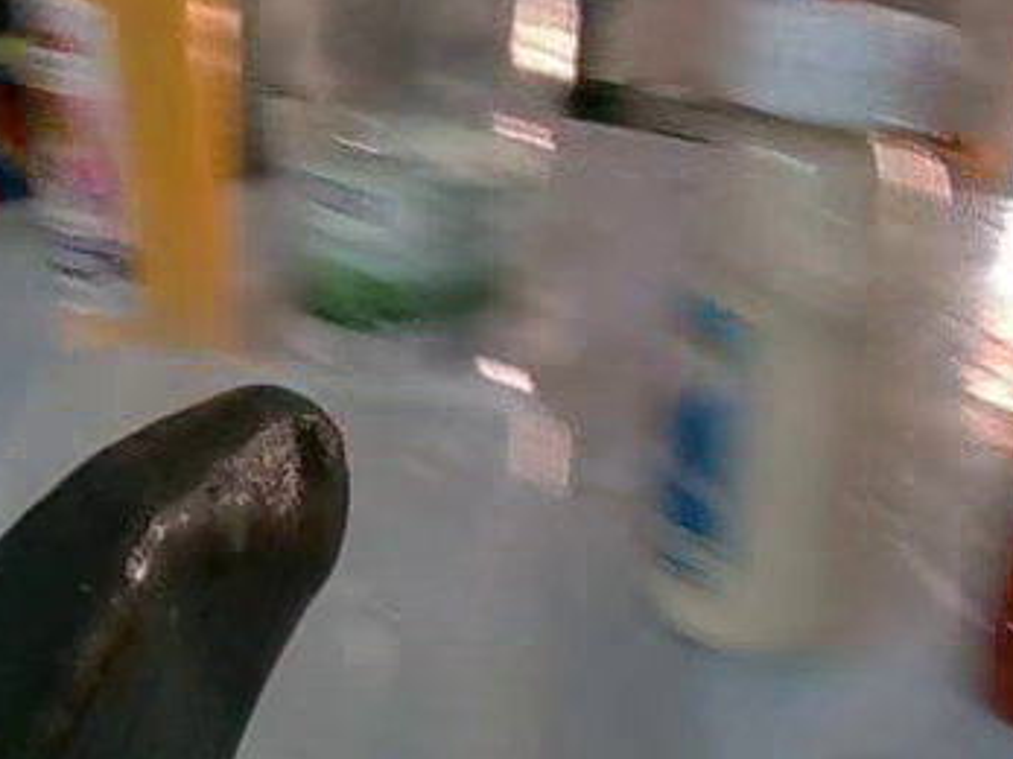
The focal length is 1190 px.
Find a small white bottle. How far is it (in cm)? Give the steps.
Position in the image: (815, 77)
Endpoints: (759, 653), (845, 2)
Apparent span = sqrt((845 - 759)^2 + (653 - 2)^2) = 657 px
Physical span ≈ 14.5 cm
Depth = focal length * physical span / apparent span = 1190 * 14.5 / 657 = 26.3 cm
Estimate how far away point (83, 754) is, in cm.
6.2
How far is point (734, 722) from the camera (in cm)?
25.1
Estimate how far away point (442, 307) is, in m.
0.309
